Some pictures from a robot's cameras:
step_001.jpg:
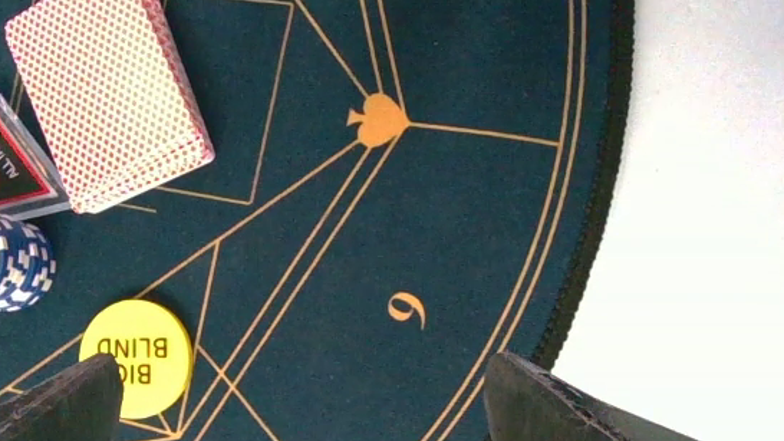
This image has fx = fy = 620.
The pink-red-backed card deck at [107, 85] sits 17.4 cm from the gripper's fingertips.
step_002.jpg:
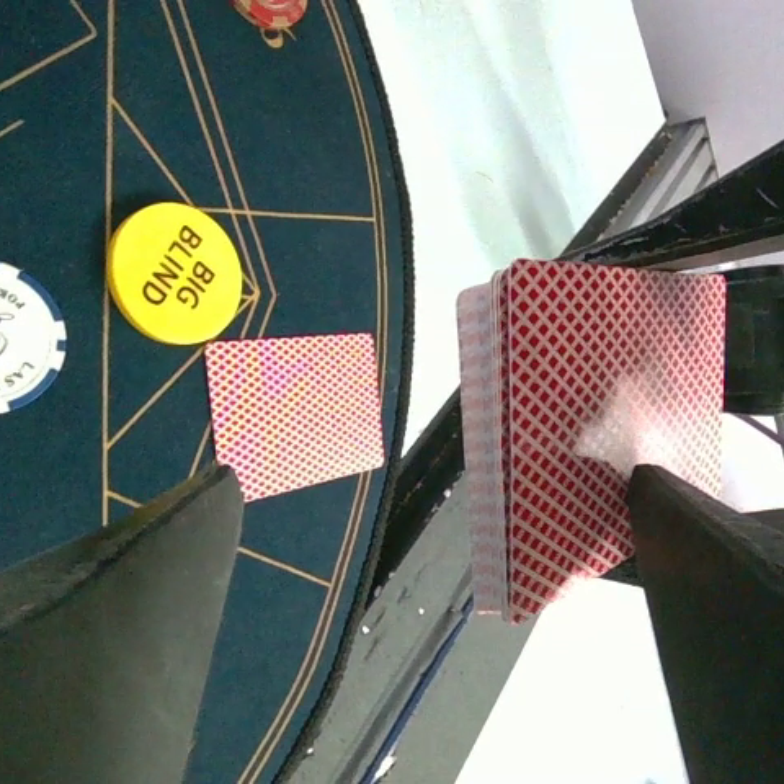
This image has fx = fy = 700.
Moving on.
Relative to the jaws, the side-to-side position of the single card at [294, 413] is 5.8 cm to the left.
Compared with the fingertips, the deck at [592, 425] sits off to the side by 3.2 cm to the right.
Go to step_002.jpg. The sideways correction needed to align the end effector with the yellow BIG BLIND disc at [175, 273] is 9.1 cm to the left.
